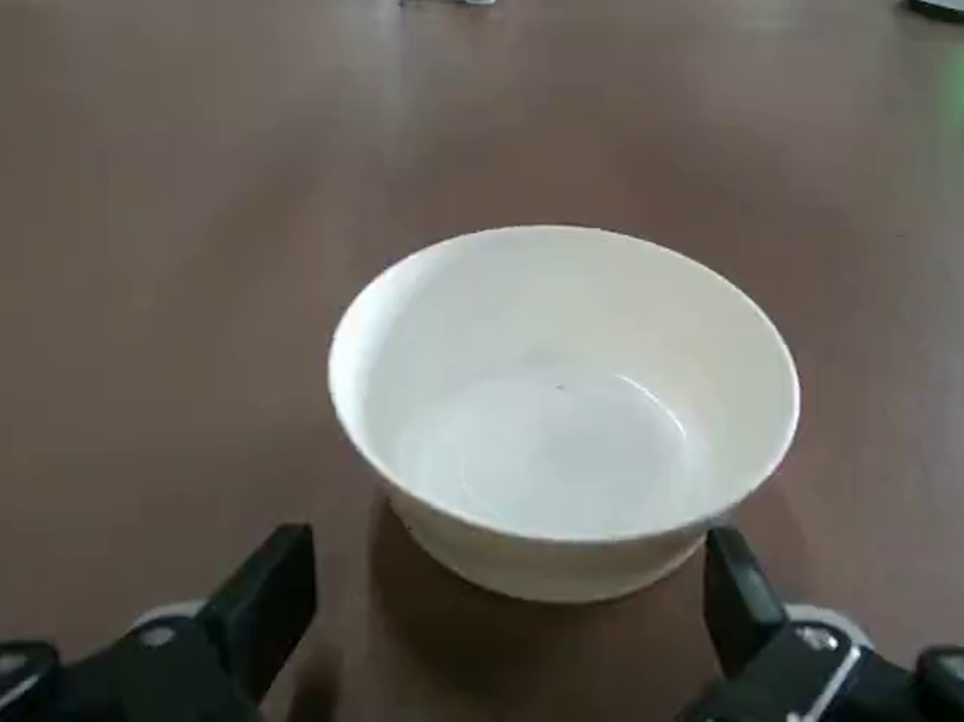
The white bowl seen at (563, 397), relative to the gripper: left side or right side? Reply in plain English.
Should be right.

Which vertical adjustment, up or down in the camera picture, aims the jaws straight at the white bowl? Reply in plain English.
It's up.

